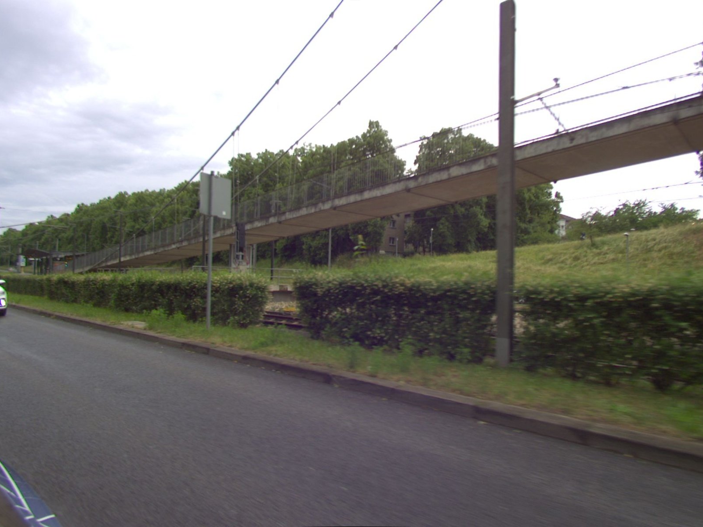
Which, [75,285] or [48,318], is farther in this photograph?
[75,285]

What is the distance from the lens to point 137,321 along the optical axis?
11.7 metres

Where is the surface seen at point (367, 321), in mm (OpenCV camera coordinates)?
(309, 1033, 8064)

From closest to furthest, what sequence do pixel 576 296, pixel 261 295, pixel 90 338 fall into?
pixel 576 296 → pixel 90 338 → pixel 261 295

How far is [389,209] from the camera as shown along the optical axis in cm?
1848

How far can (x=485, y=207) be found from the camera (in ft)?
197

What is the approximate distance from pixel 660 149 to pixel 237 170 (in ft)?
209

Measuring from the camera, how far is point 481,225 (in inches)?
2160

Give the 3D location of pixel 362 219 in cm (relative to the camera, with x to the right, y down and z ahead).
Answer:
(52, -202, 2074)

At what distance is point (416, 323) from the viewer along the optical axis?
24.5 ft

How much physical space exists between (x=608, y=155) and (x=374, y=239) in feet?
116

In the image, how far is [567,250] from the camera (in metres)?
40.6

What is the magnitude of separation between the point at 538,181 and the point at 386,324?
9613 millimetres

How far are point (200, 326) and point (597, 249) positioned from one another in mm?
40264

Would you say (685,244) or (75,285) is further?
(685,244)

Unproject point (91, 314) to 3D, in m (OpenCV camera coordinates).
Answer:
(-7.85, 1.48, 13.36)

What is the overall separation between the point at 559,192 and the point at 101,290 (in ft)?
253

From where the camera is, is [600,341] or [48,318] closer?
[600,341]

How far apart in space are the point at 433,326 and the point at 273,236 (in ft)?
63.6

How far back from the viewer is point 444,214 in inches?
2206

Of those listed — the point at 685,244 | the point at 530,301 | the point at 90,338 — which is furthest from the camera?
the point at 685,244

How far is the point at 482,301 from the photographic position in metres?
6.48

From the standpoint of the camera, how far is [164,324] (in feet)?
34.4
